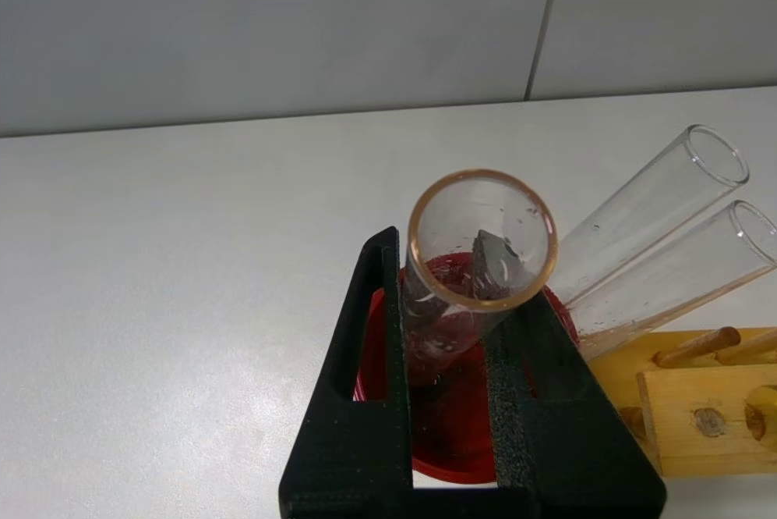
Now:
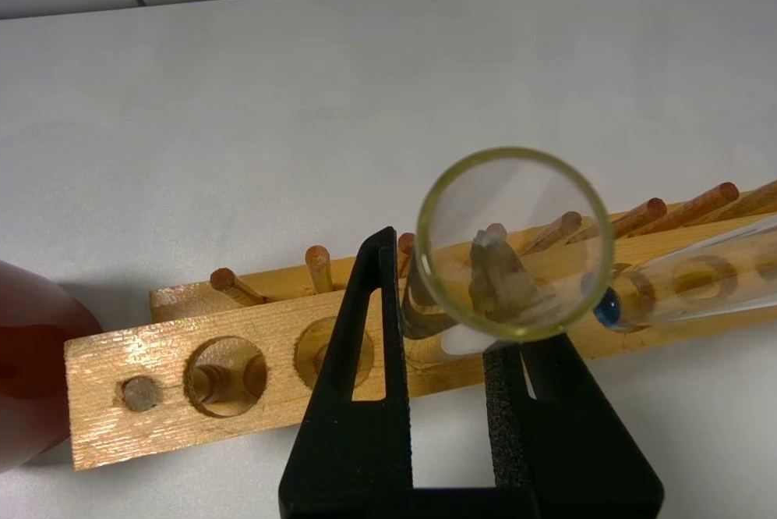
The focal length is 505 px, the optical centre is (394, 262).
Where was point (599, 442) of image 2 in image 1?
on the gripper
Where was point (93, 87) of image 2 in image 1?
[490, 163]
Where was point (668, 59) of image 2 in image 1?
out of view
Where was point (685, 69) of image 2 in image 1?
out of view
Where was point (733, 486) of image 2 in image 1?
out of view
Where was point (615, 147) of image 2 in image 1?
out of view
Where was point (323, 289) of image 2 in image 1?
out of view
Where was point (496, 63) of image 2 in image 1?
out of view
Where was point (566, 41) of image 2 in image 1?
out of view
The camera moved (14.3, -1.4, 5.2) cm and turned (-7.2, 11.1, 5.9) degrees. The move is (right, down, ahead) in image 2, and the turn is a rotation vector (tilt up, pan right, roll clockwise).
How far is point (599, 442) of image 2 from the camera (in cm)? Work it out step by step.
Same point in image 1: it moves with the camera, so can't triangulate
Depth by eye ≈ 7.4 cm
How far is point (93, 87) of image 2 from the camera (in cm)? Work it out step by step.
Same point in image 1: (490, 163)
Lens distortion: small
Corrected for the turn = (490, 163) rotated by (7.2, -11.1, -5.9) degrees = (378, 93)
Parallax in x = 378 - 93 = 285 px
Pixels from centre = 378 - 394 = -16 px
Depth = (focal length · move right - pixels from centre · move ahead) / parallax = (505 · 14.3 - (-16) · 5.2) / 285 = (7221.5 - (-83.2)) / 285 = 7304.7 / 285 = 25.6 cm
